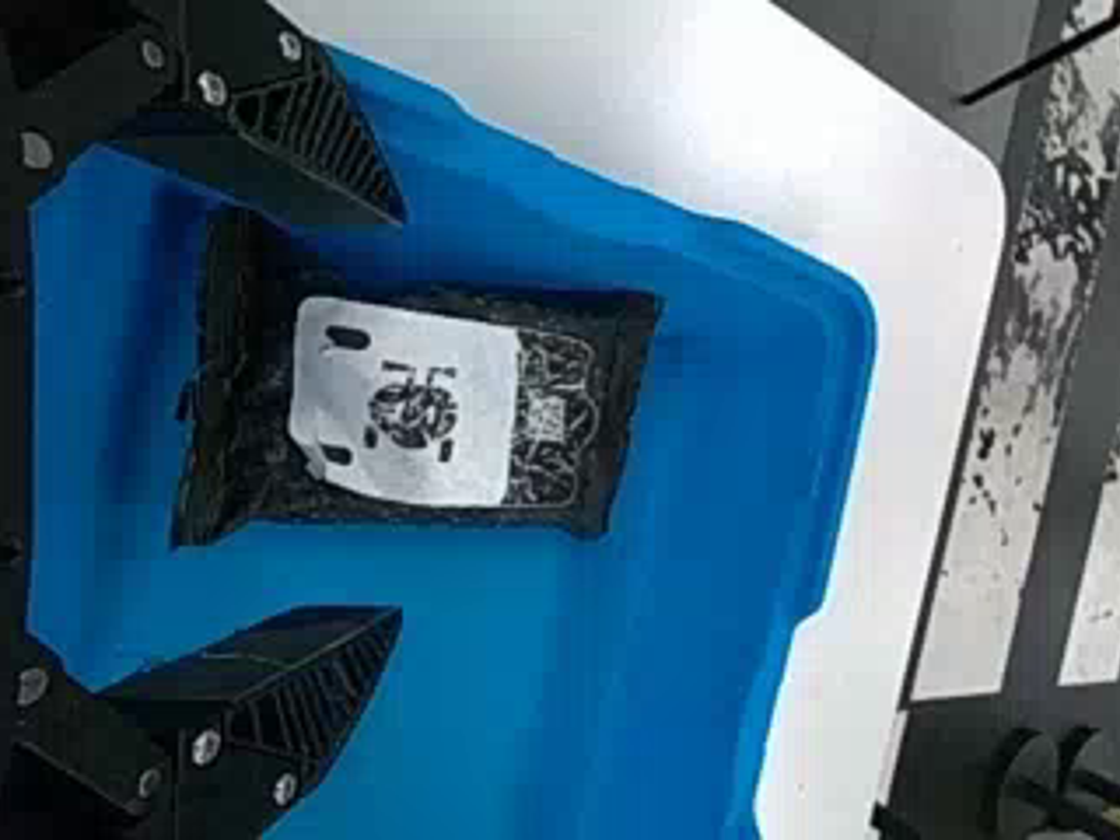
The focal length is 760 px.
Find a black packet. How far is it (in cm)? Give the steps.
Position in the image: (393, 456)
Edges: (198, 375), (627, 438)
Span in pixels = √((627 − 198)² + (438 − 375)²) = 434 px
Actual span ≈ 12.7 cm
Depth = focal length × actual span ÷ span in pixels = 760 × 12.7 ÷ 434 = 22.2 cm
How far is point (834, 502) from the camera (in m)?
0.27
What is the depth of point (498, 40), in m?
0.25
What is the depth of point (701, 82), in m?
0.30
